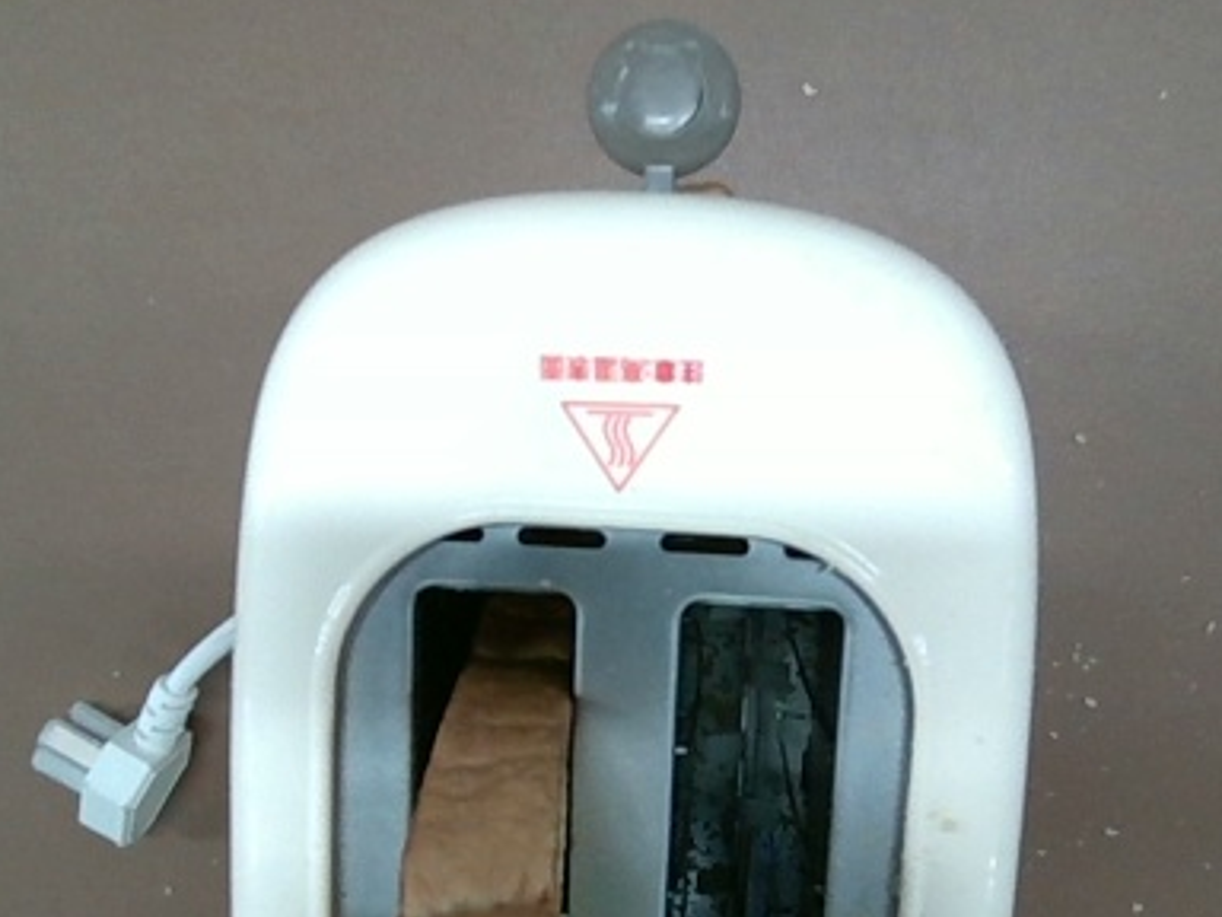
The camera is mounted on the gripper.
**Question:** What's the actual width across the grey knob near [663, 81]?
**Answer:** I'd put it at 0.024 meters.

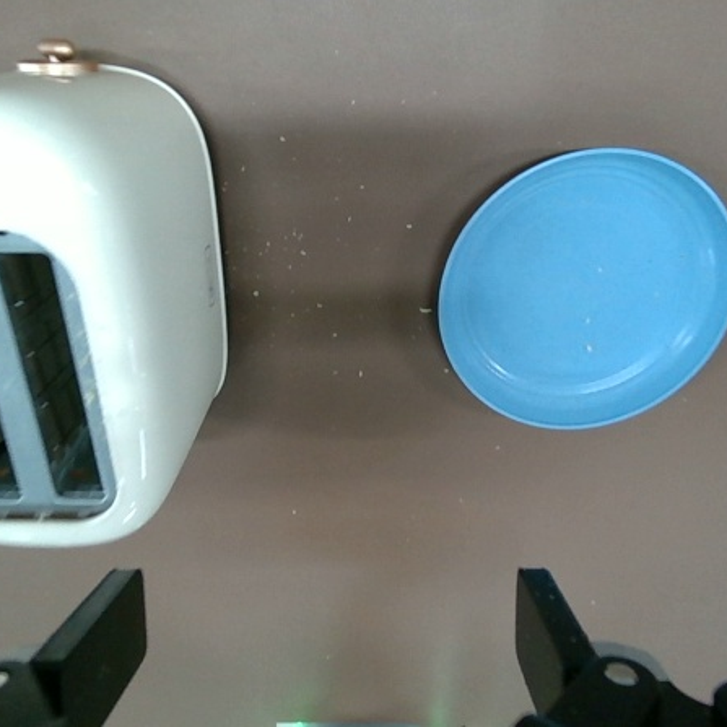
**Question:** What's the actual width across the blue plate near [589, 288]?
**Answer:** I'd put it at 0.197 meters.

